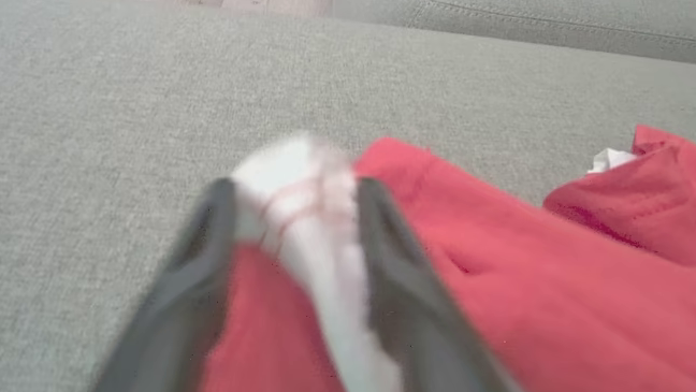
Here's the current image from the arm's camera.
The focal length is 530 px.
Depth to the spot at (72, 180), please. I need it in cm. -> 17.6 cm
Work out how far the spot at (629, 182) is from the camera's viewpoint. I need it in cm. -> 17.4 cm
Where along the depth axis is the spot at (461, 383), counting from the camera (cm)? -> 7.2 cm
